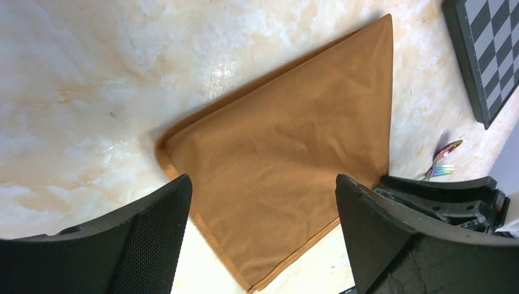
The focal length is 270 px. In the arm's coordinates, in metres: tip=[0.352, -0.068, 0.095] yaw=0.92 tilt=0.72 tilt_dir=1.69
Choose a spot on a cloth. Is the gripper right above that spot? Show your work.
Cloth: at (296, 131)
Going straight down, the gripper lands at: (213, 140)
Gap right in the picture ~ 0.080 m
Gap up in the picture ~ -0.007 m, after correcting for the viewing angle (in raw pixels, the point is above the landing spot)
Picture right, in the arm's axes = (cos(yaw), sin(yaw)) = (cos(0.92), sin(0.92)) = (0.606, 0.796)
Picture up, in the arm's axes = (-sin(yaw), cos(yaw)) = (-0.796, 0.606)
Move = gap right * picture right + gap up * picture up = 0.080 * (0.606, 0.796) + (-0.007) * (-0.796, 0.606) = (0.054, 0.059) m
New position = tip + move = (0.352, -0.068) + (0.054, 0.059) = (0.406, -0.009) m
Distance to move = sqrt(0.054**2 + 0.059**2) = 0.080 m
Lined up (within 0.02 m)? 0.080 >= 0.02, so no
